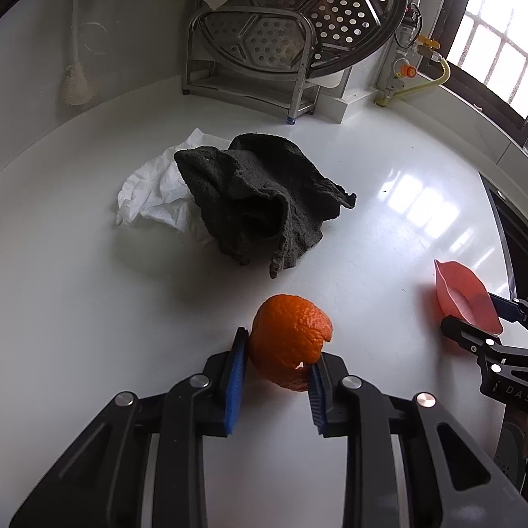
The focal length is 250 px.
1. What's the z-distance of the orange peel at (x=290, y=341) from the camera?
Estimated at 3.7 in.
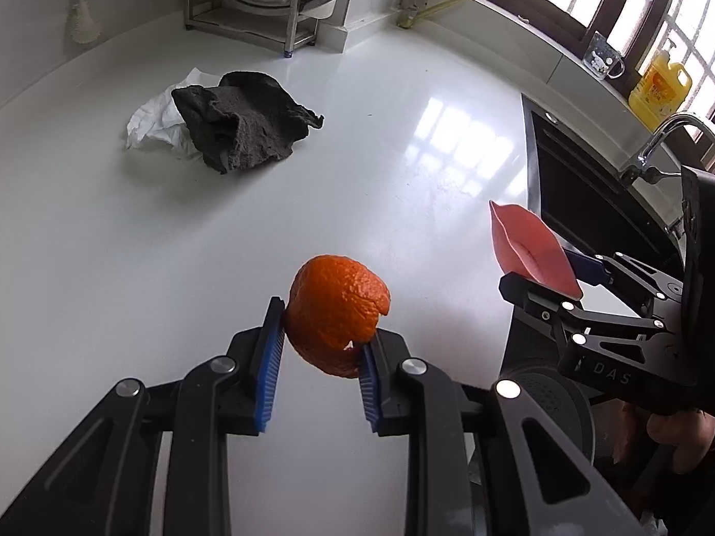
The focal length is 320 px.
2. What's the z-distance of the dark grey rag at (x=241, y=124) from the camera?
Estimated at 8.1 in.
